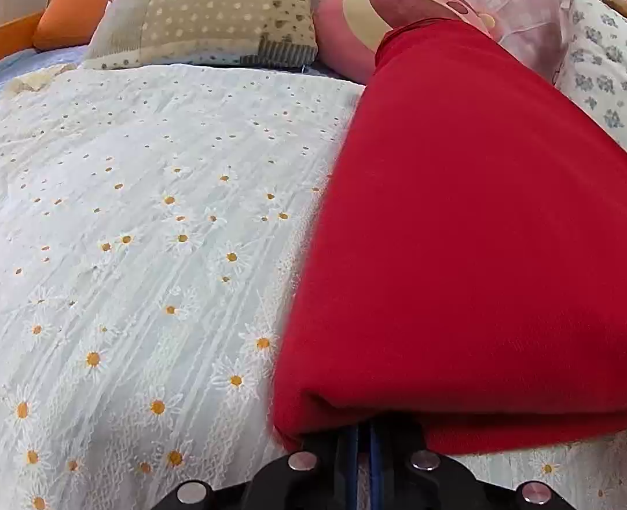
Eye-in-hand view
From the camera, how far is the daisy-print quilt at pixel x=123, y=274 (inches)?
5.5 in
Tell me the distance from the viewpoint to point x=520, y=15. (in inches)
21.3 in
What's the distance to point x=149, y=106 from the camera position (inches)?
12.3 in
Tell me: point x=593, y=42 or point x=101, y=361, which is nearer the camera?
point x=101, y=361
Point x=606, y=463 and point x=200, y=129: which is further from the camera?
point x=200, y=129
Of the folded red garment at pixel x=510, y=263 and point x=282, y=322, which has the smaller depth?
the folded red garment at pixel x=510, y=263
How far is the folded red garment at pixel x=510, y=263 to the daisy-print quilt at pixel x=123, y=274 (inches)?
5.9 in
